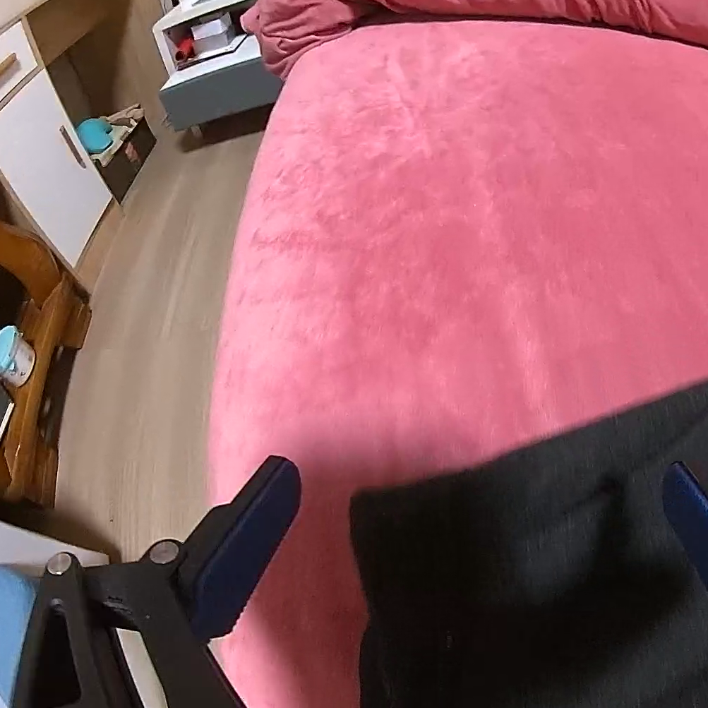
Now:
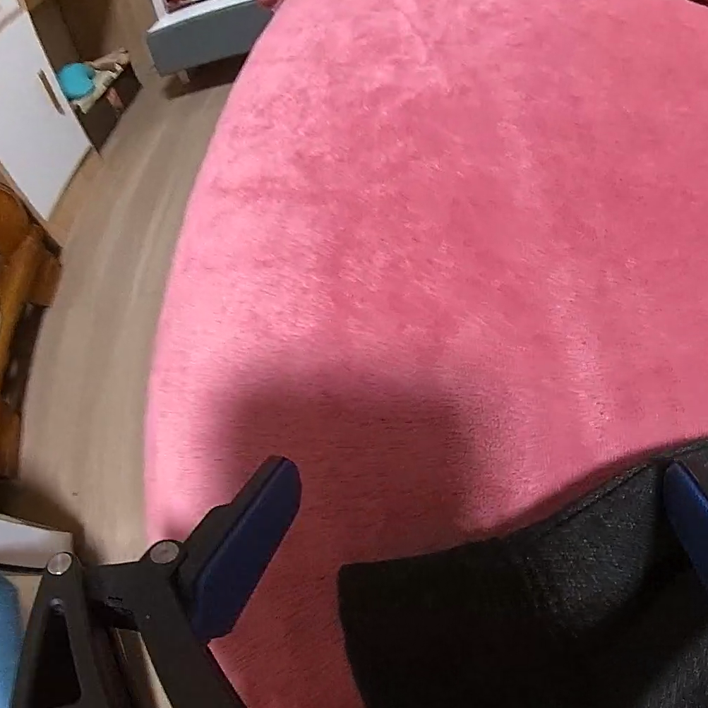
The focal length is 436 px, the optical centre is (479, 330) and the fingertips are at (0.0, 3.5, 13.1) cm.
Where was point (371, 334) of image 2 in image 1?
[378, 339]
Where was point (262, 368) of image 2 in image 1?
[303, 367]
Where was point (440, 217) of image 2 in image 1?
[425, 256]
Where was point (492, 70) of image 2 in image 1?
[465, 133]
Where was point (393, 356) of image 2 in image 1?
[393, 354]
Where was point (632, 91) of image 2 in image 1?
[575, 136]
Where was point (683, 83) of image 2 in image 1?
[622, 121]
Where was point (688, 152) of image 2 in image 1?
[619, 182]
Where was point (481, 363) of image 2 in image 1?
[453, 355]
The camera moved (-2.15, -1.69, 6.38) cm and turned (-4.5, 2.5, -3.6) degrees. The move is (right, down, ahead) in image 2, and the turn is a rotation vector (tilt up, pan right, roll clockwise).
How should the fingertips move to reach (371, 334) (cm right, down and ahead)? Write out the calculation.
Match in image 1: (378, 339)
Lens distortion: small
Without the rotation = (378, 339) rotated by (4.5, -2.5, 3.6) degrees = (358, 298)
Shift in y = 298 - 334 = -36 px
Pixels from centre = 298 - 330 = -32 px
Depth = (focal length × move down - pixels from centre × move ahead) / shift = (436 × (-1.69) - (-32) × 6.38) / (-36) = (-736.84 - (-204.16)) / (-36) = -532.68 / (-36) = 14.8 cm
Right of the camera = (x - centre x) × depth / focal length = (371 - 479) × 14.8 / 436 = -3.7 cm
Down from the camera = (y - centre y) × depth / focal length = (334 - 330) × 14.8 / 436 = 0.1 cm
Offset = (right, down, depth) - fingertips = (-3.7, 0.1, 14.8) - (0.0, 3.5, 13.1) = (-3.7, -3.4, 1.7) cm
If I closed now, would that point be between the fingertips? no
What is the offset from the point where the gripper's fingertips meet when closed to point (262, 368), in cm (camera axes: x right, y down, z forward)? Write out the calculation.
Match in image 1: (303, 367)
Lens distortion: large, but it mostly cancels out here
Without the rotation = (303, 367) rotated by (4.5, -2.5, 3.6) degrees = (280, 321)
Shift in y = 321 - 368 = -47 px
Pixels from centre = 321 - 330 = -9 px
Depth = (focal length × move down - pixels from centre × move ahead) / shift = (436 × (-1.69) - (-9) × 6.38) / (-47) = (-736.84 - (-57.42)) / (-47) = -679.42 / (-47) = 14.5 cm
Right of the camera ≈ -7.9 cm
Down from the camera ≈ 1.4 cm
Offset = (right, down, depth) - fingertips = (-7.9, 1.4, 14.5) - (0.0, 3.5, 13.1) = (-7.9, -2.1, 1.4) cm
If I closed now, would that point be between the fingertips? no
